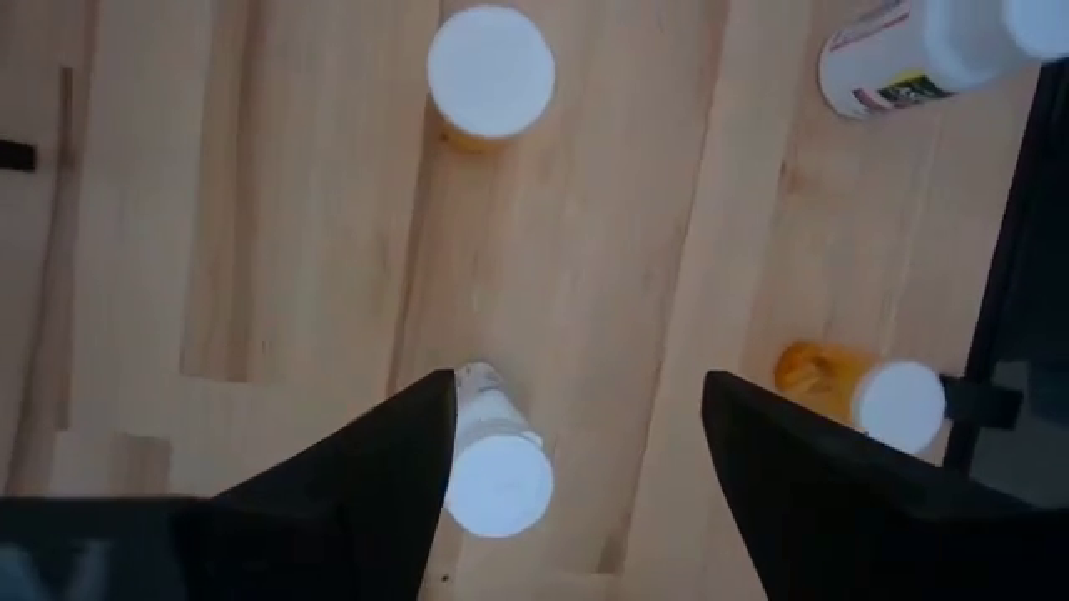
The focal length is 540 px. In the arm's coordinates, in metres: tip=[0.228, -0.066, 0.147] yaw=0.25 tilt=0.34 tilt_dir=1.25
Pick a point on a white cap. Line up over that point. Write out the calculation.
White cap: at (491, 72)
Going straight down, the gripper lands at: (500, 323)
Error right in the image ≈ -0.011 m
Error up in the image ≈ 0.095 m
Image right, in the arm's axes = (cos(yaw), sin(yaw)) = (cos(0.25), sin(0.25)) = (0.969, 0.247)
Image up, in the arm's axes = (-sin(yaw), cos(yaw)) = (-0.247, 0.969)
Move = error right × image right + error up × image up = -0.011 × (0.969, 0.247) + 0.095 × (-0.247, 0.969) = (-0.034, 0.089) m
Target = tip + move = (0.228, -0.066) + (-0.034, 0.089) = (0.194, 0.023) m
Distance to move = √((-0.034)² + 0.089²) = 0.095 m
Already lined up (within 0.02 m)? 0.095 ≥ 0.02, so no
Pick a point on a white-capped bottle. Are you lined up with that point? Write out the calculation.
White-capped bottle: at (926, 49)
Going straight down, the gripper lands at: (500, 323)
Error right in the image ≈ 0.169 m
Error up in the image ≈ 0.118 m
Image right, in the arm's axes = (cos(yaw), sin(yaw)) = (cos(0.25), sin(0.25)) = (0.969, 0.247)
Image up, in the arm's axes = (-sin(yaw), cos(yaw)) = (-0.247, 0.969)
Move = error right × image right + error up × image up = 0.169 × (0.969, 0.247) + 0.118 × (-0.247, 0.969) = (0.135, 0.156) m
Target = tip + move = (0.228, -0.066) + (0.135, 0.156) = (0.363, 0.090) m
Distance to move = √(0.135² + 0.156²) = 0.206 m
Lined up (within 0.02 m)? 0.206 ≥ 0.02, so no
